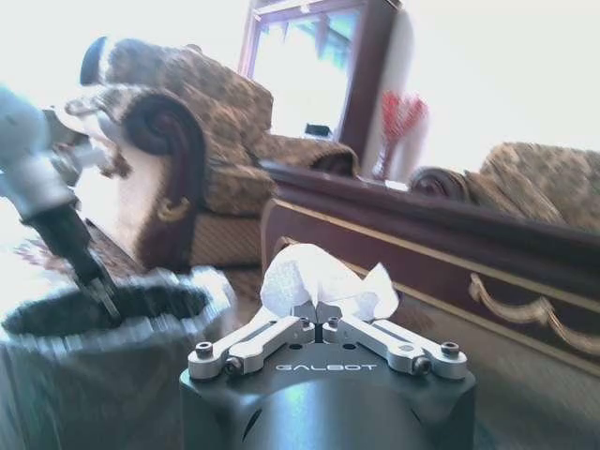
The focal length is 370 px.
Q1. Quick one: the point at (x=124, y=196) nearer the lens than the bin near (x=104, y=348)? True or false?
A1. false

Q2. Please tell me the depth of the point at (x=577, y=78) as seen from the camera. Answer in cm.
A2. Close to 229.0 cm.

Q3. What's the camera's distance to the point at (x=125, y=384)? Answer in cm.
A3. 30.1 cm from the camera.

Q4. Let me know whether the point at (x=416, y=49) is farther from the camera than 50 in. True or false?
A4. true

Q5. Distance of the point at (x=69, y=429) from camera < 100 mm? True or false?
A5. false

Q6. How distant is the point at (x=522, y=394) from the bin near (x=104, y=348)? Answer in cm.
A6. Somewhere around 120.6 cm.

